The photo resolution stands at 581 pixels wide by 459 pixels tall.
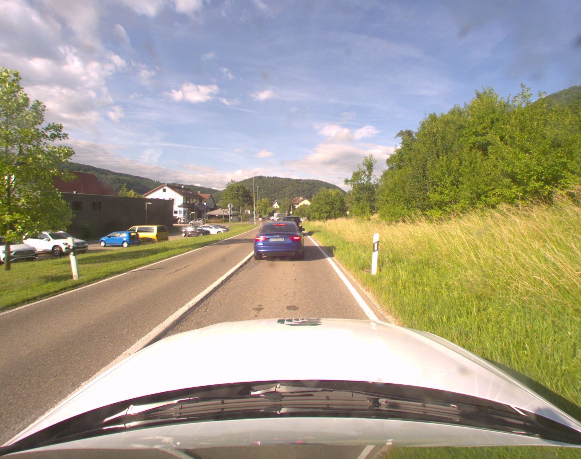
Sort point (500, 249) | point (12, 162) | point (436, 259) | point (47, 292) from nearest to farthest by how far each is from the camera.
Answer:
point (500, 249), point (47, 292), point (436, 259), point (12, 162)

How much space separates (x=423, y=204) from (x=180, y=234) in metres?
37.3

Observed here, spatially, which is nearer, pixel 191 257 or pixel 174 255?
pixel 191 257

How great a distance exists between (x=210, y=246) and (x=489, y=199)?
12939 millimetres

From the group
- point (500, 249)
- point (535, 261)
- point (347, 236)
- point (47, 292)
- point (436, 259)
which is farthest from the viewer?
point (347, 236)

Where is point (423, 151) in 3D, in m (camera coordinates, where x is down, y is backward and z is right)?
(-4.09, -13.94, 7.06)

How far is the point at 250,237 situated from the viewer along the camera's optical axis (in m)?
20.4

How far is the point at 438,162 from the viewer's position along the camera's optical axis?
11.4m

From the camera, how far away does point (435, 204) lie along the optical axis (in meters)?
14.1

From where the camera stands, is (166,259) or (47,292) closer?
(47,292)

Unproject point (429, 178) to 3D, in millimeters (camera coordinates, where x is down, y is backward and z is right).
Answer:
(-2539, -13441, 7056)

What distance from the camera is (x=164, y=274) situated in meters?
7.50

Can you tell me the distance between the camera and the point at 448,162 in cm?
1298

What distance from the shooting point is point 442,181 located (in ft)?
39.4

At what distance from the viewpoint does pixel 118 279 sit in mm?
7030

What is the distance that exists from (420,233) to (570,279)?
20.0 ft

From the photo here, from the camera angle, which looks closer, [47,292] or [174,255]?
[47,292]

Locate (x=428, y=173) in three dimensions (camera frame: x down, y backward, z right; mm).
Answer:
(-2623, -12588, 6553)

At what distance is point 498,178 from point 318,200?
40.1m

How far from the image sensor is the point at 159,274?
7390mm

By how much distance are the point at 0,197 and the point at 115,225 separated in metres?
31.9

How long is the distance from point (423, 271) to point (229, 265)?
18.5 feet

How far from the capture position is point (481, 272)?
5.08 m
